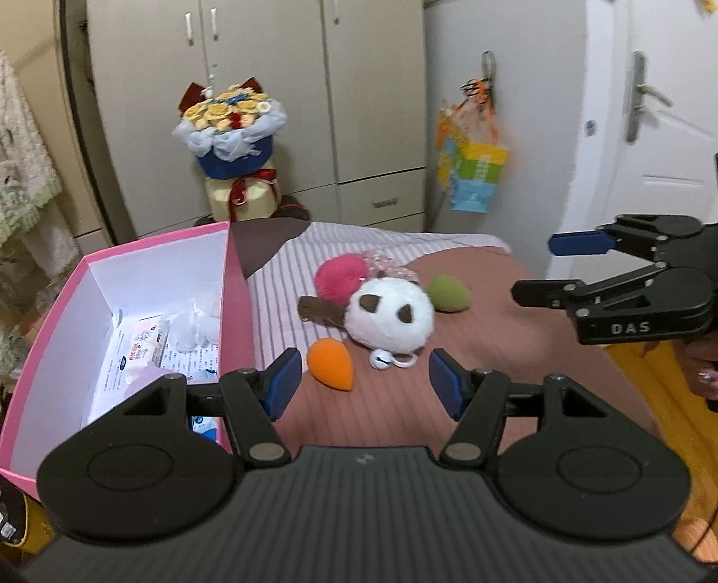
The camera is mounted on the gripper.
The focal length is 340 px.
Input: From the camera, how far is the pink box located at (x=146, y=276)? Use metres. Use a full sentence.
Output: The z-distance from the camera to the pink box located at (x=146, y=276) is 0.345 m.
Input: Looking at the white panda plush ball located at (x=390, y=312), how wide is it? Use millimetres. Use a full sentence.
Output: The white panda plush ball located at (x=390, y=312) has a width of 83 mm.
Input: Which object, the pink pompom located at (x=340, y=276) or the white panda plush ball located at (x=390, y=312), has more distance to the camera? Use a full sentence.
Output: Comparing the white panda plush ball located at (x=390, y=312) and the pink pompom located at (x=340, y=276), the more distant object is the pink pompom.
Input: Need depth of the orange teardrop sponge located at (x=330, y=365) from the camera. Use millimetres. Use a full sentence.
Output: The orange teardrop sponge located at (x=330, y=365) appears at a camera distance of 290 mm.
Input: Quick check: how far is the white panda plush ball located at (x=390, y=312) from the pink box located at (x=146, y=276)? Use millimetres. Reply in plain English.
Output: Straight-line distance, the white panda plush ball located at (x=390, y=312) to the pink box located at (x=146, y=276): 292 mm.
